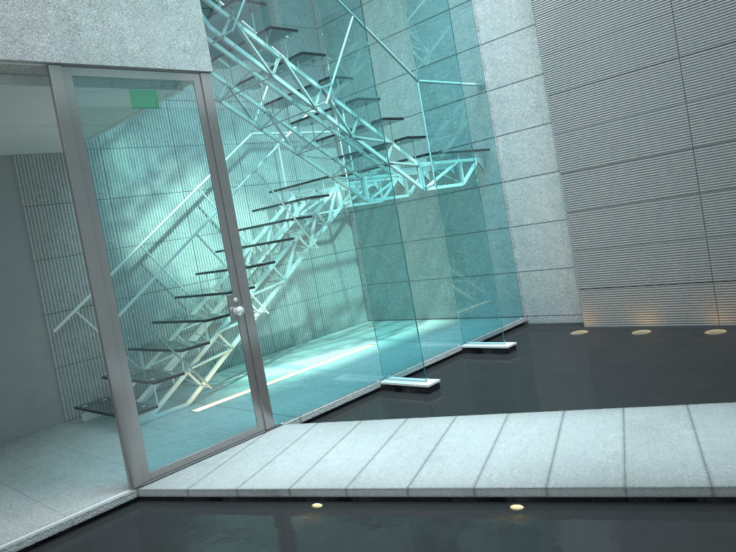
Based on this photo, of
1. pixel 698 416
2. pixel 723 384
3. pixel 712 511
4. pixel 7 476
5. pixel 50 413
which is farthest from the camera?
pixel 50 413

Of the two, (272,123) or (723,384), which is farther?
(272,123)

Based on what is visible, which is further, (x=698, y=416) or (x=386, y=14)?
(x=386, y=14)

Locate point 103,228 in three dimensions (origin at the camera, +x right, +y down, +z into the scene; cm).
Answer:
(-127, -12, 307)

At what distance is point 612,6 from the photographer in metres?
4.57

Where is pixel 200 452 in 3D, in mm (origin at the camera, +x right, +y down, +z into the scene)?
(-876, 1036, 3324)

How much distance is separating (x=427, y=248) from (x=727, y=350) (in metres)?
2.07

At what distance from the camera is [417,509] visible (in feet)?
8.08

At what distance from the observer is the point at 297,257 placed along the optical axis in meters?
3.90

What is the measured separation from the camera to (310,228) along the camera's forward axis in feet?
13.1

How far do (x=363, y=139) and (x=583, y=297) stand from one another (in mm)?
2265

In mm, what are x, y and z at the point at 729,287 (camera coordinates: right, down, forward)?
(2459, 226, 4329)

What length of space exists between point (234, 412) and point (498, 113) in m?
3.48

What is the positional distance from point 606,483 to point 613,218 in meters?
2.94

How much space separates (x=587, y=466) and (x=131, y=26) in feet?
9.67

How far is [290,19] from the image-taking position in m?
4.04

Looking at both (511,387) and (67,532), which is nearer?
(67,532)

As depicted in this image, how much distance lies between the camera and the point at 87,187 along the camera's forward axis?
3.03 meters

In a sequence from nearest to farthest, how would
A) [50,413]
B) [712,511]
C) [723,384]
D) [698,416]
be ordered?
[712,511]
[698,416]
[723,384]
[50,413]

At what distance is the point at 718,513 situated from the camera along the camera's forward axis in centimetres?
206

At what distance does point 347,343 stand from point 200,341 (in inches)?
42.0

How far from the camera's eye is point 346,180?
4.26m

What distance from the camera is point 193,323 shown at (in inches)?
133
